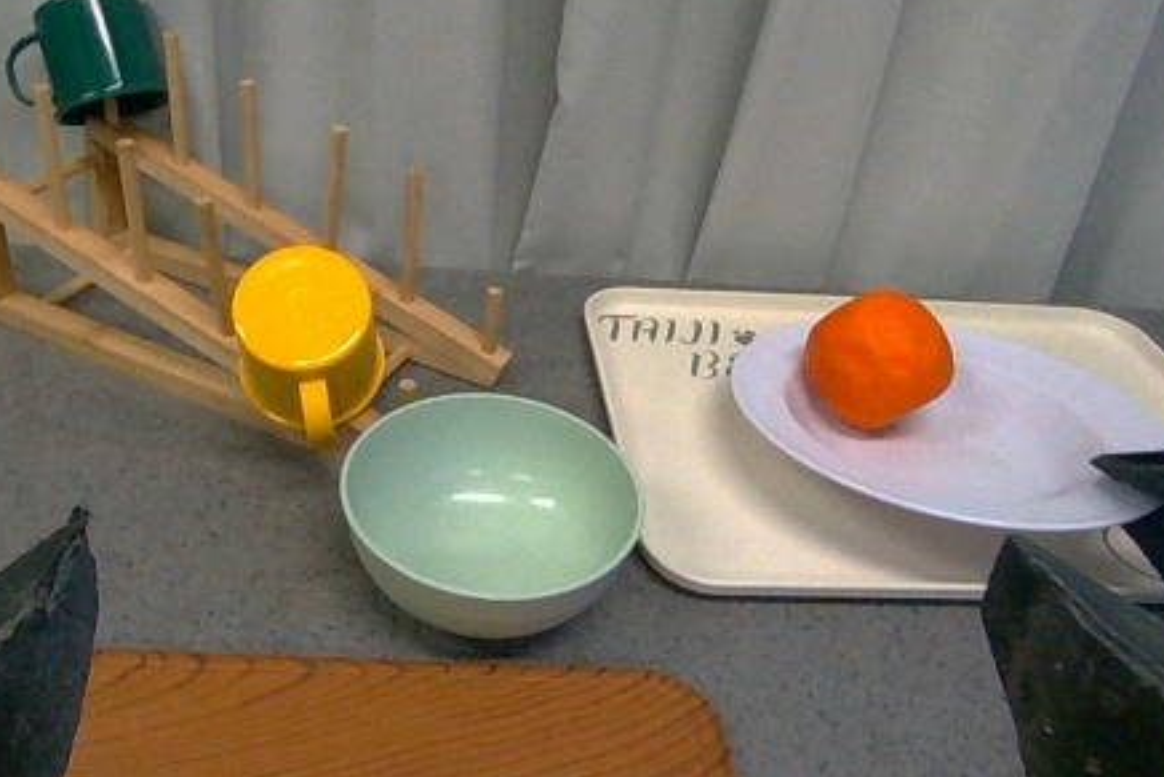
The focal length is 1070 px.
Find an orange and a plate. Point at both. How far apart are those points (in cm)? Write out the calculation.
Orange: pixel (877, 356), depth ≈ 56.9 cm
Plate: pixel (997, 455), depth ≈ 61.5 cm
Offset in the image plane ≈ 10.6 cm
Depth offset = 61.5 − 56.9 = 4.6 cm
Distance = √(offset in the image plane² + depth offset²) = √(10.6² + 4.6²) = 11.6 cm
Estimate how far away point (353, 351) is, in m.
0.514
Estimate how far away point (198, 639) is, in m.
0.469
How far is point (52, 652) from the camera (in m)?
0.087
